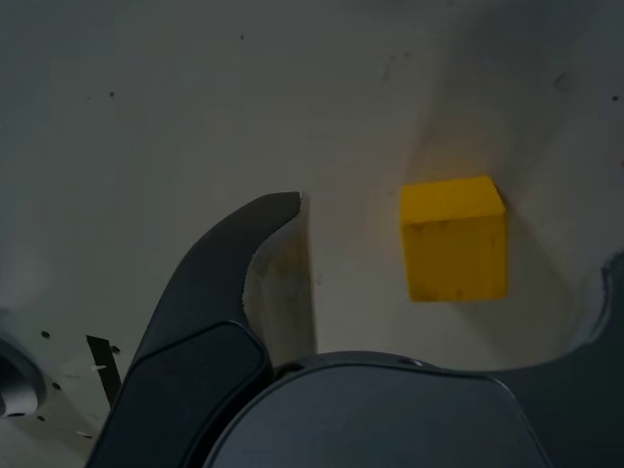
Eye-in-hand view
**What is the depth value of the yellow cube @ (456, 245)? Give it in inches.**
5.8 inches

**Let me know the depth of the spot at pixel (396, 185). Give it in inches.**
7.7 inches

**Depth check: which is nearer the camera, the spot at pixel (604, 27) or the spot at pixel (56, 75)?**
the spot at pixel (604, 27)

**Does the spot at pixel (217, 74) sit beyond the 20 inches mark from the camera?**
no

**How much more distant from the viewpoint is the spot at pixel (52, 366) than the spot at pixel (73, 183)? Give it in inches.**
4.0 inches

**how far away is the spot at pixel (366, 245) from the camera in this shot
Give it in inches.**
8.4 inches

